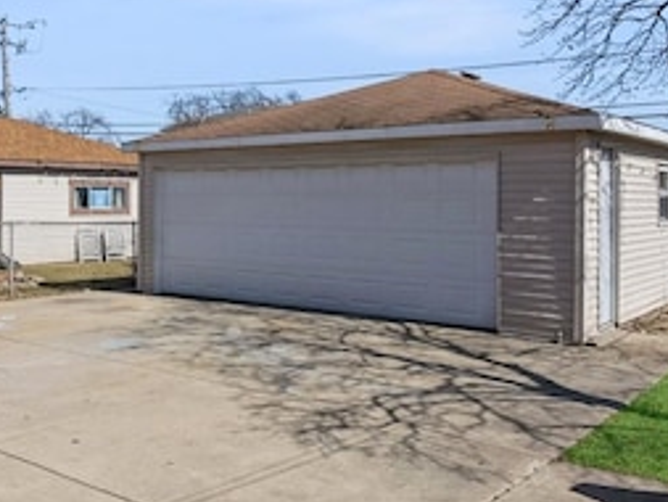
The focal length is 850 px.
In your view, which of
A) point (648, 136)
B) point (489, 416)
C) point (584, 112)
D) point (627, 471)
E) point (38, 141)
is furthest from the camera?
point (38, 141)

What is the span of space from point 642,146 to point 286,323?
5530mm

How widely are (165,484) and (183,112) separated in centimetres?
5466

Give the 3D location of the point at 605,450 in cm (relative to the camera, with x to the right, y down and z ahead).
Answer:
(179, 132, 602)

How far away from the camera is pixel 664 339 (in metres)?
10.8

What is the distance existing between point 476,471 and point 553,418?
1580mm

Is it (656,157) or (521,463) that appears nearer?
(521,463)

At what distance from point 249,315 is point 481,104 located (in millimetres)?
4300

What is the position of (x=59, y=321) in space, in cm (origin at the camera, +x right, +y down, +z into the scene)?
(-373, 94, 1119)

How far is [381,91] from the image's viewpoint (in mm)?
13984

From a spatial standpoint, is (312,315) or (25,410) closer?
(25,410)

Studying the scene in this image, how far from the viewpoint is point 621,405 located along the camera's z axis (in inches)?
289

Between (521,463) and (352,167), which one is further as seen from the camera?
(352,167)

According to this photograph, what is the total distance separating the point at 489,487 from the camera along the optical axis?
5209 millimetres

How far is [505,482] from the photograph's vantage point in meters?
5.32

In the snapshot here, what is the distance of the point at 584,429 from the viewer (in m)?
6.58

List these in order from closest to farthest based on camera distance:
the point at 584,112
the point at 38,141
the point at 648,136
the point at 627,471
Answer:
the point at 627,471
the point at 584,112
the point at 648,136
the point at 38,141

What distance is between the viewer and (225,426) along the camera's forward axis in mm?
6288

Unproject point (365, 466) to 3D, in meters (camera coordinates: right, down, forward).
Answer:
(0.18, 1.35, 5.51)

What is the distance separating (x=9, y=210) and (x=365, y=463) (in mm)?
16305

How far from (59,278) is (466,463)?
12.8 m

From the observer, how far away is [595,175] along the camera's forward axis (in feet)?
34.8

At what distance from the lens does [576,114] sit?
9.94m
